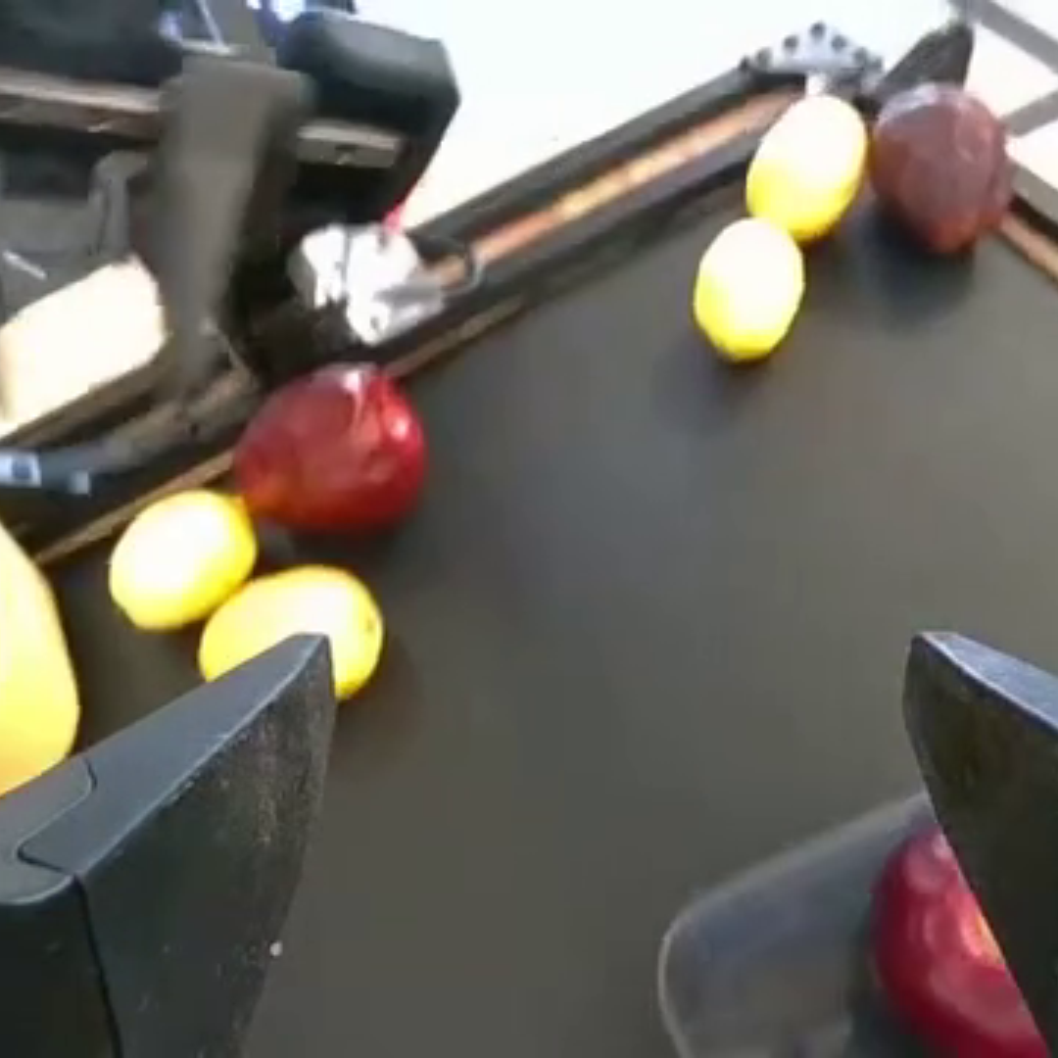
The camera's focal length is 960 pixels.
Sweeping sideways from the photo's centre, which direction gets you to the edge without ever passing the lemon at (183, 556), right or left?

Right.

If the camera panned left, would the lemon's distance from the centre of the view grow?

No.

